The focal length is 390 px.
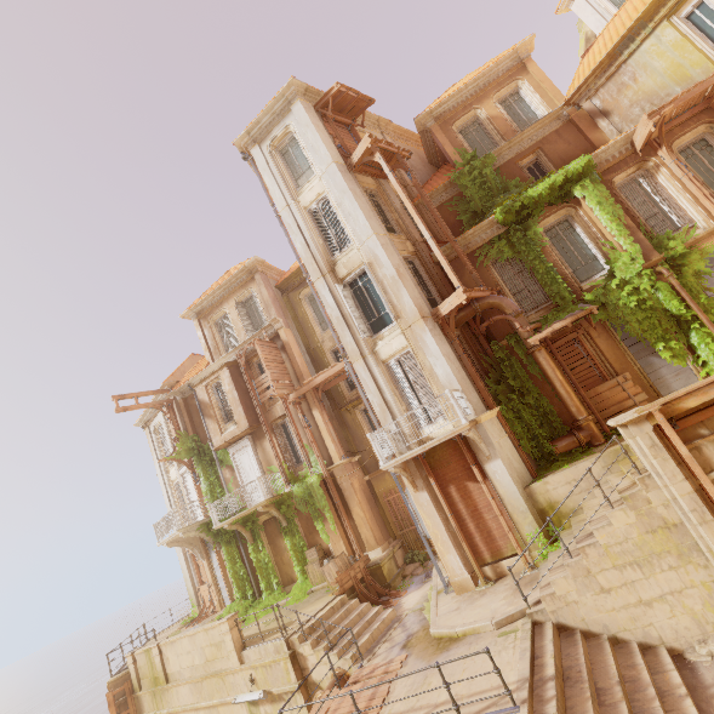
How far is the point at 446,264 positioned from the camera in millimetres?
13662

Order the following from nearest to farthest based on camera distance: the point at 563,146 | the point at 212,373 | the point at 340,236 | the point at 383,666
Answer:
the point at 383,666 < the point at 340,236 < the point at 563,146 < the point at 212,373

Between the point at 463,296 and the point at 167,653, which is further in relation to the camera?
the point at 167,653

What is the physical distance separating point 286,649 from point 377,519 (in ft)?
23.6

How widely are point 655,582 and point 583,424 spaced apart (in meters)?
5.12

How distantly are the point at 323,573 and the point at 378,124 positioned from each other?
2207cm

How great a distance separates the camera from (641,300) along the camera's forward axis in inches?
514

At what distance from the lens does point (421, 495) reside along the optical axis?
1316cm

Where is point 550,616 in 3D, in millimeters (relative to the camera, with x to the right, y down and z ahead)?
(4554, 6071, 9151)

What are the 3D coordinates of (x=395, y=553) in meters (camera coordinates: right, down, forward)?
(1.81, 9.10, 18.24)

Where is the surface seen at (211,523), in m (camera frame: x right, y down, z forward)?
(-7.93, 9.02, 21.60)

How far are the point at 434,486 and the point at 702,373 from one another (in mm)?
9428

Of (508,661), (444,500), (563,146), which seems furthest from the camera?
(563,146)

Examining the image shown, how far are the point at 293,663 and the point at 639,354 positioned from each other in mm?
15373

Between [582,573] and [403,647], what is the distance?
5.54 m

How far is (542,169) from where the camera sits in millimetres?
17770

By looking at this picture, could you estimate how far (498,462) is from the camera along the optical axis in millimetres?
11968

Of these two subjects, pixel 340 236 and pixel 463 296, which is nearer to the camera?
pixel 463 296

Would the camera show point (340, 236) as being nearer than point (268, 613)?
Yes

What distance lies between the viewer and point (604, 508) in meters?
9.22

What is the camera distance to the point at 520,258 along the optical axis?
15.0m

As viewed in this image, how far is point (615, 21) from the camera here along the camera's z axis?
16.4 m

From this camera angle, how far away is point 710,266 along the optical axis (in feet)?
42.0
